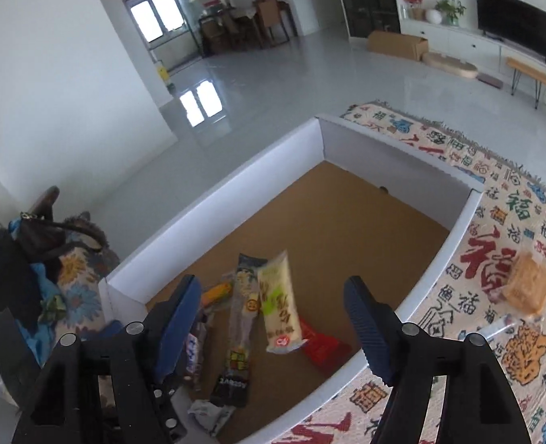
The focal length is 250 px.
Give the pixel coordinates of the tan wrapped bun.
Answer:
(525, 285)

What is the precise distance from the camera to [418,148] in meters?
0.425

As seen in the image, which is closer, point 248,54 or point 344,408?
point 344,408

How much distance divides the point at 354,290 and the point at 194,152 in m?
1.858

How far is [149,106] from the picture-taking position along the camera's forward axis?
1603mm

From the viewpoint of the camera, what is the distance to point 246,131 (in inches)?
67.68

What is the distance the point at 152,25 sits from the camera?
10.542 ft

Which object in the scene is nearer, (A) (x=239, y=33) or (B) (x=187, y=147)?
(B) (x=187, y=147)

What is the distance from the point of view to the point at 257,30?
3029 mm

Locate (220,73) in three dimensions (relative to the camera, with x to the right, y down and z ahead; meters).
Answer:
(-0.716, -2.036, 2.940)

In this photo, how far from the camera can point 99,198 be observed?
1694mm

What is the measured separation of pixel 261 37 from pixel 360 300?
424.9 centimetres

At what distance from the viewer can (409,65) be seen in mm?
1808

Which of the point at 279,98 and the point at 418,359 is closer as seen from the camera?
the point at 418,359

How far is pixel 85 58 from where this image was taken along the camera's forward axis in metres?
1.054

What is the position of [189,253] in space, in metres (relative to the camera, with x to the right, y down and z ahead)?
(-0.141, 0.054, 0.404)

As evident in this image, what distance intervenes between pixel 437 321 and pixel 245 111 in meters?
2.056

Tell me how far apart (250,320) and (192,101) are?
2.823m
